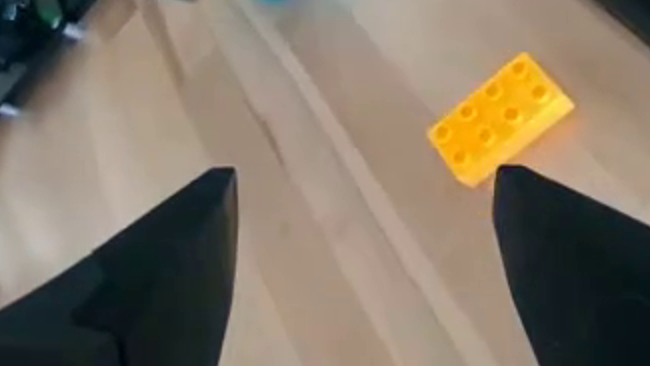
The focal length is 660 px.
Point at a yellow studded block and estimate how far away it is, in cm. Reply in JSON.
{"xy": [521, 103], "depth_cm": 31.3}
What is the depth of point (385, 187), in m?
0.364
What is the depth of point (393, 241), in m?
0.350
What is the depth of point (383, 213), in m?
0.359
